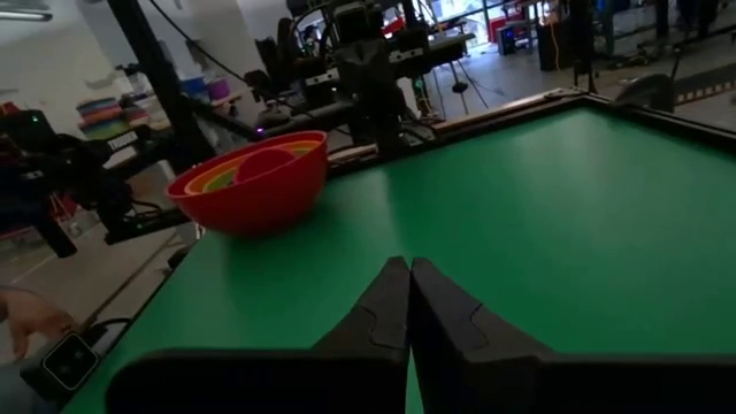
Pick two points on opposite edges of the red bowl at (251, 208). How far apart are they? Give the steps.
Real size ≈ 20.5 cm
Opposite edges: (188, 214), (327, 166)
Apparent size = √((327 − 188)² + (214 − 166)²) = 147 px
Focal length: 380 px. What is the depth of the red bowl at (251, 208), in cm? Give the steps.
Distance from the camera = focal length × real size / apparent size = 380 × 20.5 / 147 = 53.0 cm
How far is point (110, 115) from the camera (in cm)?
202.5
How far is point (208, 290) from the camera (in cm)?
47.7
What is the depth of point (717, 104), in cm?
243.8
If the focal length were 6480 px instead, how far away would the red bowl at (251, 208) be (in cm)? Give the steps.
Distance from the camera = focal length × real size / apparent size = 6480 × 20.5 / 147 = 903.7 cm
